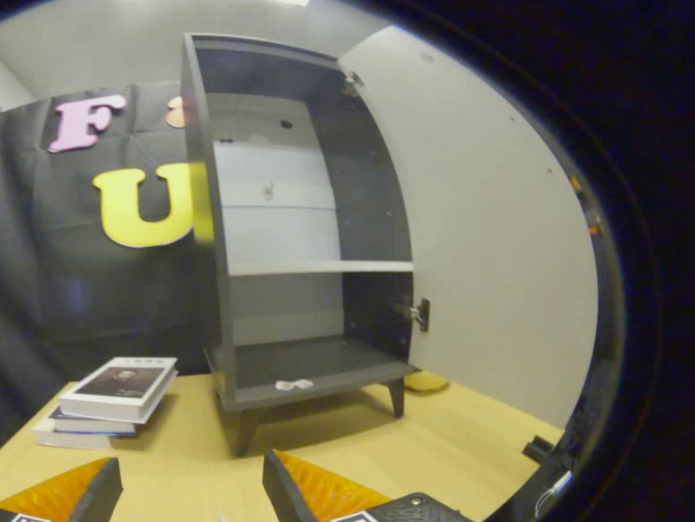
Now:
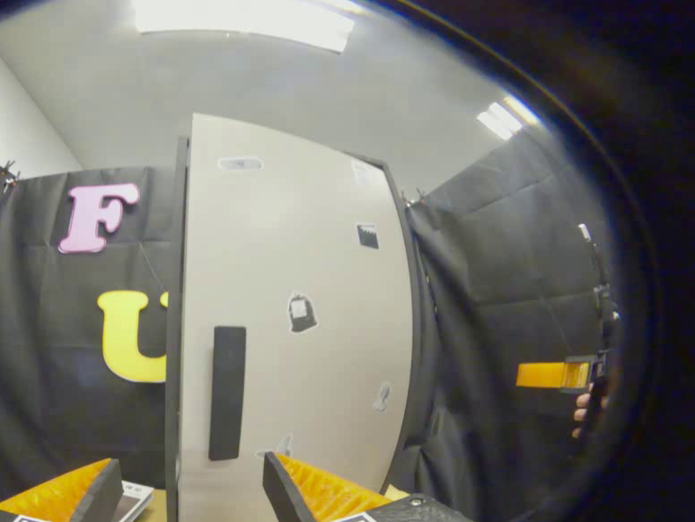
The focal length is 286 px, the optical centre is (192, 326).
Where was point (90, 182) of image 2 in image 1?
[75, 99]
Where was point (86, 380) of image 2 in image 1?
[86, 255]
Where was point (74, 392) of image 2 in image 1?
[74, 272]
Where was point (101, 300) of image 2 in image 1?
[97, 180]
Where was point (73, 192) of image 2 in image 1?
[60, 108]
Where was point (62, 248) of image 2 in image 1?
[53, 148]
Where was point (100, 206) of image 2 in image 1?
[88, 113]
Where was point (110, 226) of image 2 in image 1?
[100, 126]
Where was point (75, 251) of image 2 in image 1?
[67, 148]
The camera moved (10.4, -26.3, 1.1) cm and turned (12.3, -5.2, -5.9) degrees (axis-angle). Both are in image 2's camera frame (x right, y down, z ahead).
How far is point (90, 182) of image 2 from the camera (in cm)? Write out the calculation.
Same point in image 1: (75, 99)
Lens distortion: too large to triangulate
Depth by eye: about 93.1 cm
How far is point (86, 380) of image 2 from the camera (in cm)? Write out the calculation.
Same point in image 1: (86, 255)
Lens distortion: too large to triangulate
Depth by eye: about 80.1 cm
